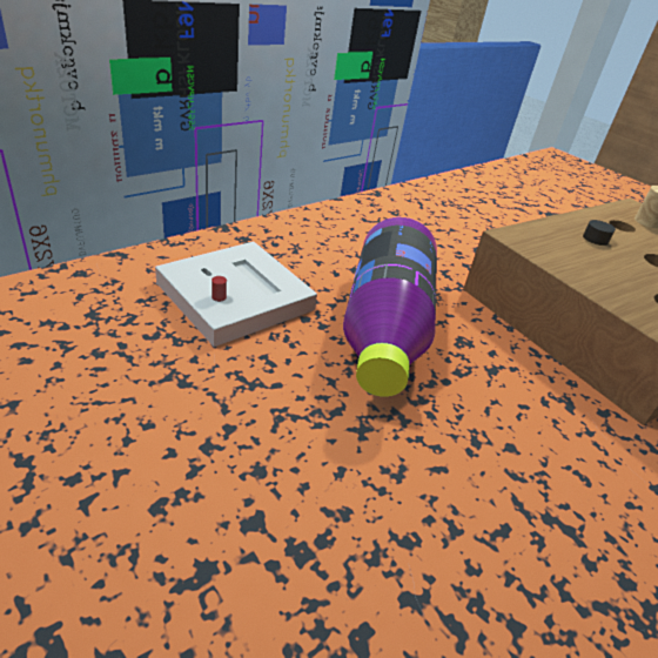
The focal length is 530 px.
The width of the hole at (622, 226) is 2.3 centimetres.
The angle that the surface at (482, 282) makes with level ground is 90°.
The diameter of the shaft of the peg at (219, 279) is 1.1 centimetres.
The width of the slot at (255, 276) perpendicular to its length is 1.3 centimetres.
